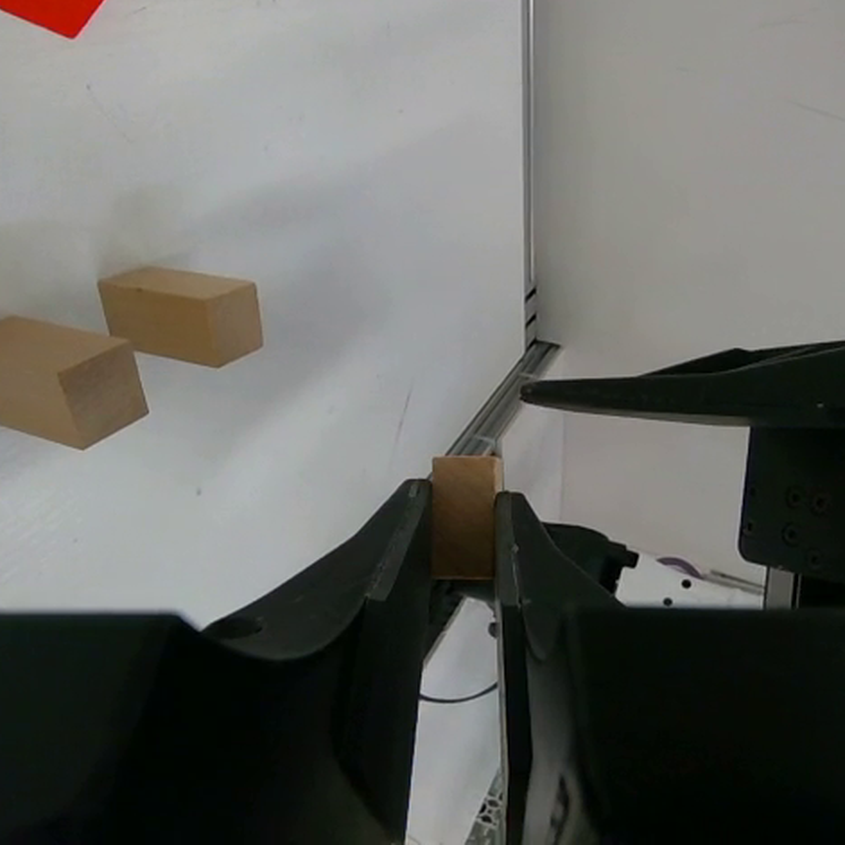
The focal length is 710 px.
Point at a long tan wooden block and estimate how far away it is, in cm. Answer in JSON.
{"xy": [45, 379], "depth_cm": 18.5}
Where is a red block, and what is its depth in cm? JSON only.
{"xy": [61, 9], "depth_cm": 20.8}
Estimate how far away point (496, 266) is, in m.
0.574
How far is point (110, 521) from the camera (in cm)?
26.7
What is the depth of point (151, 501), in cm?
28.4
